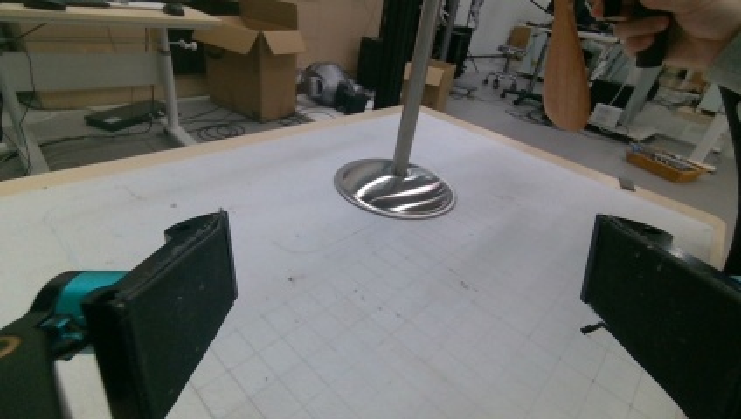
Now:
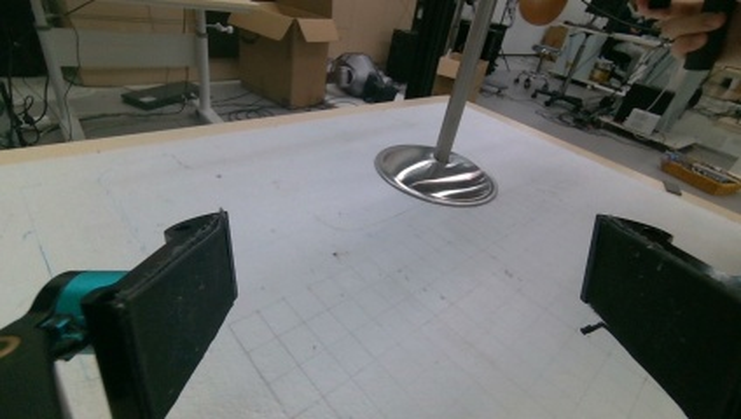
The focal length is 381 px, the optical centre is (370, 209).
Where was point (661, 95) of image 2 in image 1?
[622, 89]
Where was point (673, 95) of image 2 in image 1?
[633, 88]
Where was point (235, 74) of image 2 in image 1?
[203, 89]
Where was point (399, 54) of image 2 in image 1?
[368, 62]
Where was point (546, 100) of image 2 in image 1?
[514, 99]
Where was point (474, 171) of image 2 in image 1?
[434, 183]
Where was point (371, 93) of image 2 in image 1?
[342, 102]
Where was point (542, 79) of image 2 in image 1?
[510, 79]
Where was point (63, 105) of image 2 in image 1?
[20, 132]
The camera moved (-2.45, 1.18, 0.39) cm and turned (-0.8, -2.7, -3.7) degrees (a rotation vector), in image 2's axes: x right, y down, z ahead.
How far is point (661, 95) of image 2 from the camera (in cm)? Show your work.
Same point in image 1: (622, 89)
Lens distortion: small
Without the rotation = (622, 89) rotated by (0.8, 2.7, 3.7) degrees = (658, 97)
Parallax in x = 658 - 661 = -3 px, too small to triangulate
Estimated depth ~ 292.7 cm
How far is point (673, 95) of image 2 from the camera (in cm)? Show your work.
Same point in image 1: (633, 88)
Lens distortion: small
Without the rotation = (633, 88) rotated by (0.8, 2.7, 3.7) degrees = (670, 96)
Parallax in x = 670 - 673 = -3 px, too small to triangulate
Estimated depth ~ 289.2 cm
